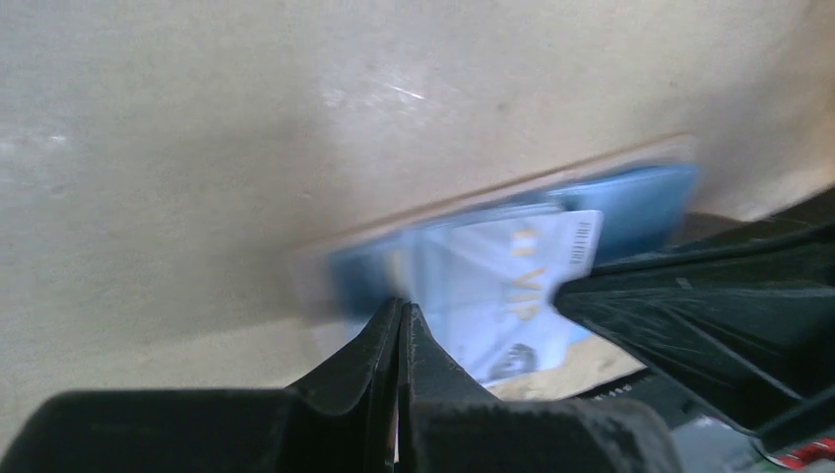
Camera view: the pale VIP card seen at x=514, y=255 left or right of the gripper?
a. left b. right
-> b
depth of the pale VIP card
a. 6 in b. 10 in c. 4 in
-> a
